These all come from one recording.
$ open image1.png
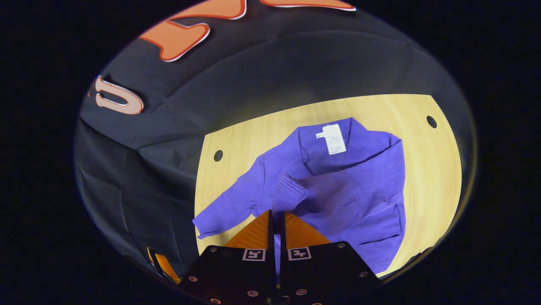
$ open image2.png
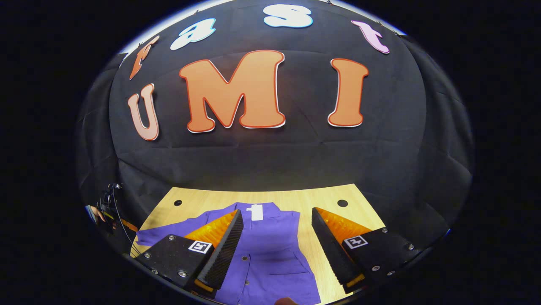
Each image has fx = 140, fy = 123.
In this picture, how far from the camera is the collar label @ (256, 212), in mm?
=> Somewhere near 551 mm.
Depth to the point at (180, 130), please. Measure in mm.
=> Looks like 455 mm.
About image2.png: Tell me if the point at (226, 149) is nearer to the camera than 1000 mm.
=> yes
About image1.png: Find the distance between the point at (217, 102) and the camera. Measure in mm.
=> Estimated at 362 mm.
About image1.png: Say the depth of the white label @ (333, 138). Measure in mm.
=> 361 mm from the camera.
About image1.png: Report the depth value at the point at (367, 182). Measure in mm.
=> Its depth is about 265 mm.
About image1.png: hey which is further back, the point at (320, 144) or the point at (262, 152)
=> The point at (262, 152) is further.
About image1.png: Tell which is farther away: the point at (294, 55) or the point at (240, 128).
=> Probably the point at (240, 128).
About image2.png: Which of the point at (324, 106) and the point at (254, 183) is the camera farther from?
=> The point at (254, 183) is further.
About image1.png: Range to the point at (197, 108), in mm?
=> It's about 373 mm away.
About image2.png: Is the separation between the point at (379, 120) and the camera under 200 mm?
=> no
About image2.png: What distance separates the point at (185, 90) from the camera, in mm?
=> The camera is 357 mm from the point at (185, 90).
